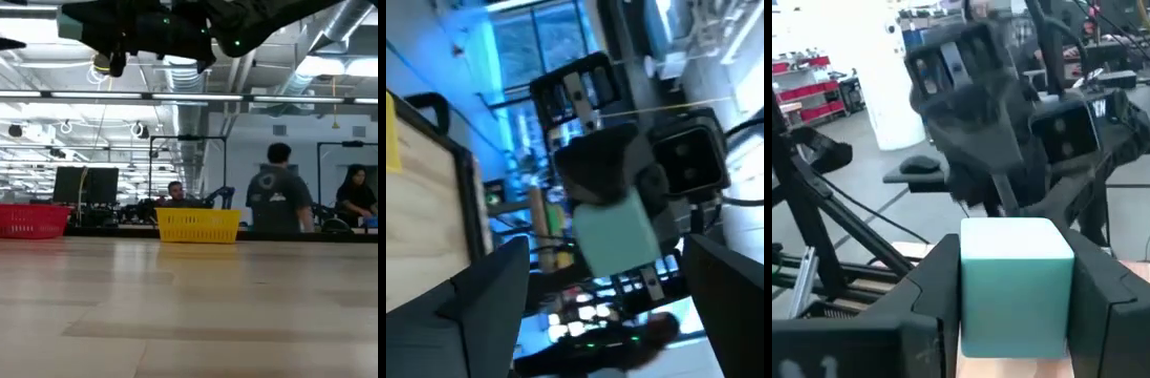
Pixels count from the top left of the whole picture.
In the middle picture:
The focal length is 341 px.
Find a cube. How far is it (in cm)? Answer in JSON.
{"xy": [614, 238], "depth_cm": 16.2}
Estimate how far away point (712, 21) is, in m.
3.770
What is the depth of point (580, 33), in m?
5.038
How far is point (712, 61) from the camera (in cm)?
432.8
